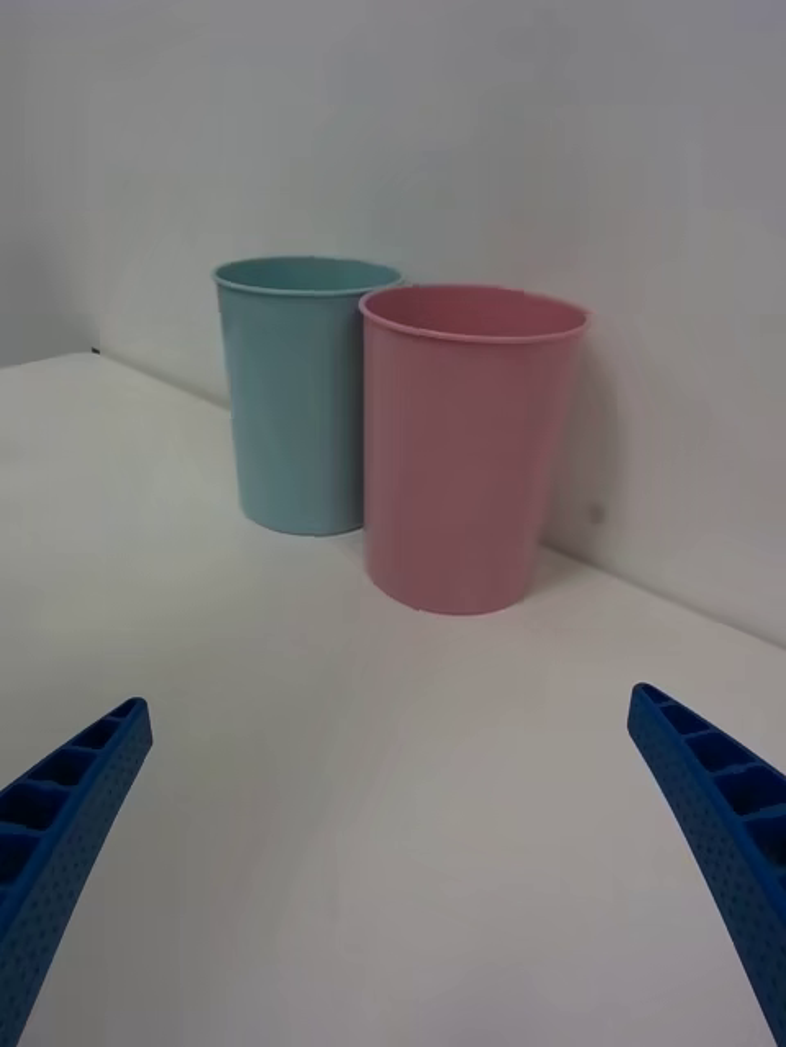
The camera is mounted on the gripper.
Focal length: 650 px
From this photo, how wide is the pink bin at (465, 419)? (in centimeters)
Answer: I'd put it at 14.0 cm.
The pink bin at (465, 419), length end to end? (in centimeters)
Answer: Around 26.1 cm long.
From the camera's point of view, which is nearer: the light blue bin at (293, 350) or the pink bin at (465, 419)?
Answer: The pink bin is closer.
Any idea how far the pink bin at (465, 419) is from the light blue bin at (293, 350)? (in centimeters)
Answer: Approximately 16.5 cm.
